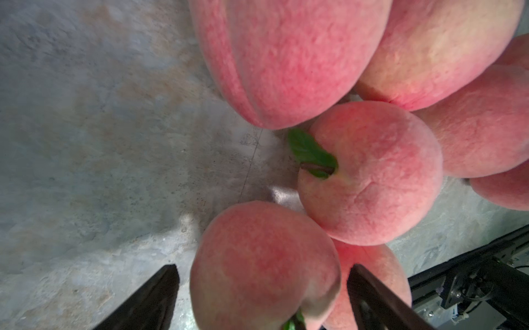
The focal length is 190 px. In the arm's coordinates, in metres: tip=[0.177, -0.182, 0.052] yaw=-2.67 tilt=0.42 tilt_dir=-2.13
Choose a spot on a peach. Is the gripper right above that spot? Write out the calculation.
Peach: pixel (265, 268)
Going straight down, the gripper lands at: (261, 272)
Gap right in the picture ≈ -0.004 m
Gap up in the picture ≈ 0.017 m
Picture right, in the arm's axes = (cos(yaw), sin(yaw)) = (cos(-2.67), sin(-2.67)) = (-0.891, -0.454)
Picture up, in the arm's axes = (-sin(yaw), cos(yaw)) = (0.454, -0.891)
Move = gap right × picture right + gap up × picture up = -0.004 × (-0.891, -0.454) + 0.017 × (0.454, -0.891) = (0.011, -0.013) m
New position = tip + move = (0.177, -0.182) + (0.011, -0.013) = (0.188, -0.195) m
Distance to move = √(0.011² + (-0.013)²) = 0.017 m
Lined up (within 0.02 m)? 0.017 < 0.02, so yes
